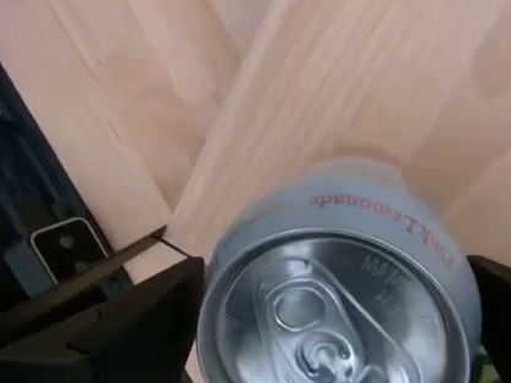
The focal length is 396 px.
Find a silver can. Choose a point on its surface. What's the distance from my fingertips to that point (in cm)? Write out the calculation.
Where the fingertips would meet: at (340, 269), depth ~ 10.9 cm
Silver can: at (339, 304), depth ~ 8.4 cm
Forward = object depth - fingertip depth = 8.4 - 10.9 = -2.5 cm
Right of the fingertips ~ -0.2 cm
Down from the fingertips ~ 0.3 cm
Distance = sqrt(forward**2 + right**2 + down**2) = sqrt((-2.5)**2 + (-0.2)**2 + 0.3**2) = 2.5 cm
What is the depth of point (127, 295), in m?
0.08
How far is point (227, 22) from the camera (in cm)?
22.1
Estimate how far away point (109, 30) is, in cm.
23.4
